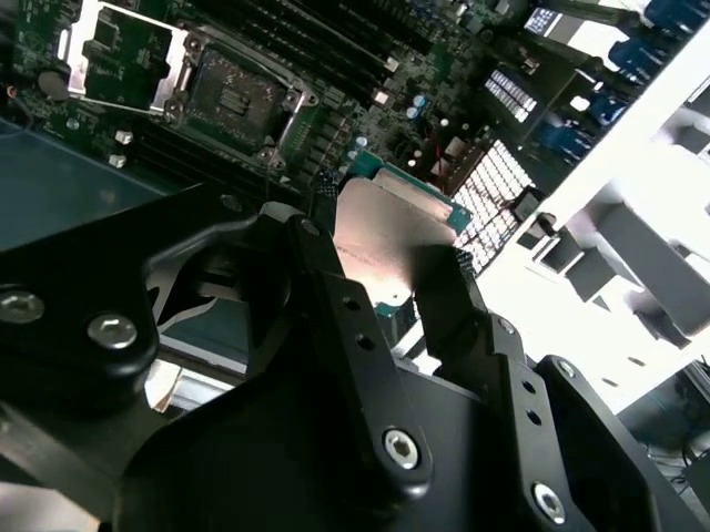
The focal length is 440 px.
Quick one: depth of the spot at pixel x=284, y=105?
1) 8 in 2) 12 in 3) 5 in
2) 12 in
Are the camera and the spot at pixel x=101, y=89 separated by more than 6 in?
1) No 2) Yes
2) Yes
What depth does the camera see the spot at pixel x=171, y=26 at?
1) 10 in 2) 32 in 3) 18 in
1) 10 in
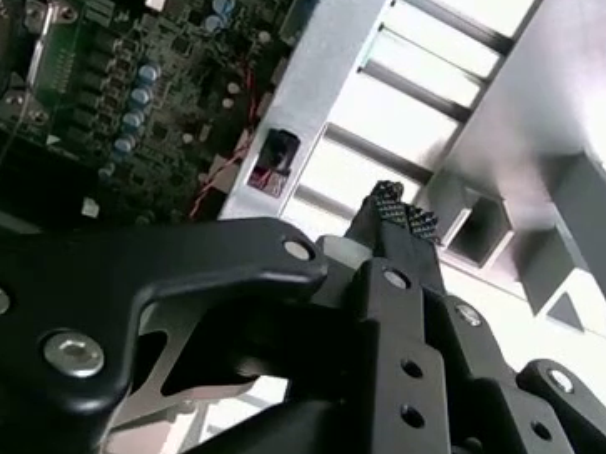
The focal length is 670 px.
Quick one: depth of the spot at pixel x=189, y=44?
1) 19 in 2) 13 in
2) 13 in
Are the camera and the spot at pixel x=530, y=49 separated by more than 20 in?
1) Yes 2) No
2) No
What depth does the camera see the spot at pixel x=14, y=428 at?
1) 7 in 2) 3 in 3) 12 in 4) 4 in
2) 3 in
